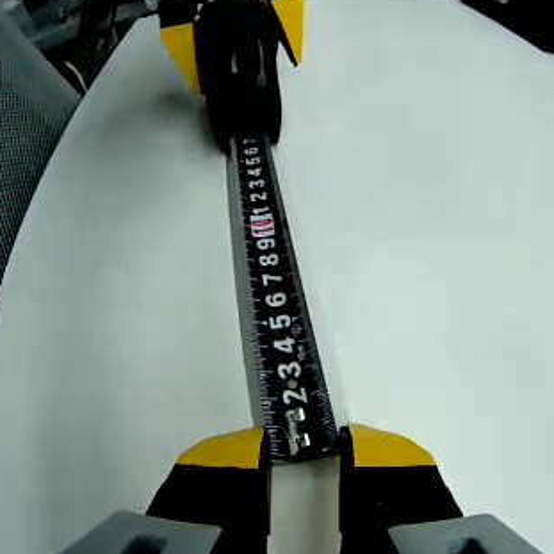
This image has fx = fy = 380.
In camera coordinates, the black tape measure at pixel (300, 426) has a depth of 11.6 cm.
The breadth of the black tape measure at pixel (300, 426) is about 2.3 cm.
